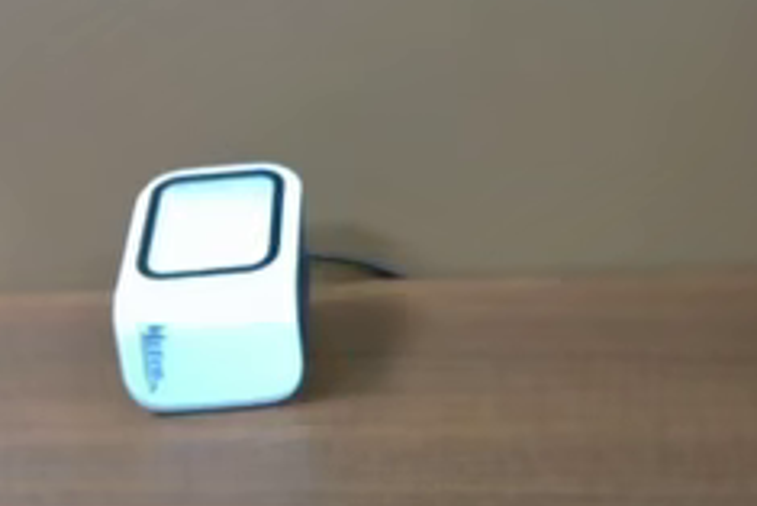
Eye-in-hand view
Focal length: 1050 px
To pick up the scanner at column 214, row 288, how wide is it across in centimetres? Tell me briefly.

The scanner at column 214, row 288: about 9.5cm.

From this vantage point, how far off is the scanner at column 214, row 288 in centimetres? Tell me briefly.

Approximately 50.5cm.

